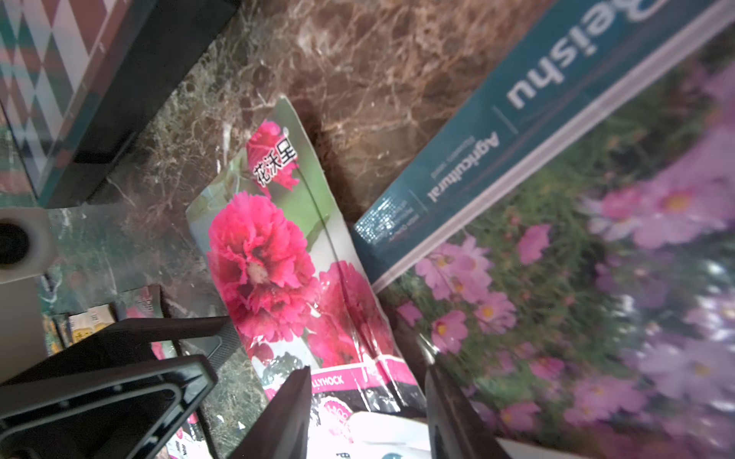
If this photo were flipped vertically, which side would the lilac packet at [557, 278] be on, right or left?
right
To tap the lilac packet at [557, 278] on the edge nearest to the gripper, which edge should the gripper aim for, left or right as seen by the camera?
left
